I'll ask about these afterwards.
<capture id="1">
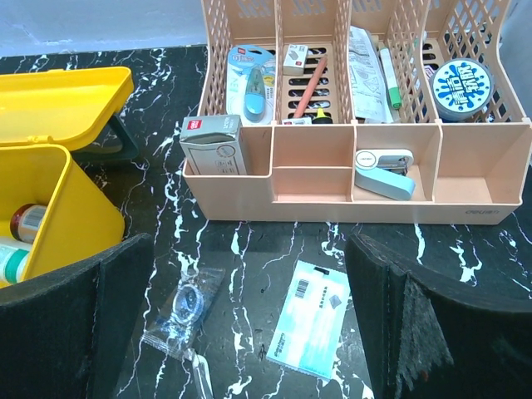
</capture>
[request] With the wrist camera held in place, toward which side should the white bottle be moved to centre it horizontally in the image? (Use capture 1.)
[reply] right
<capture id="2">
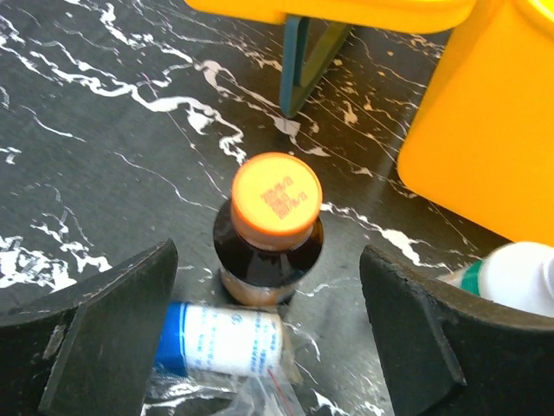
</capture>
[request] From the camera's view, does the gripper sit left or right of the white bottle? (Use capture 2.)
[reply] left
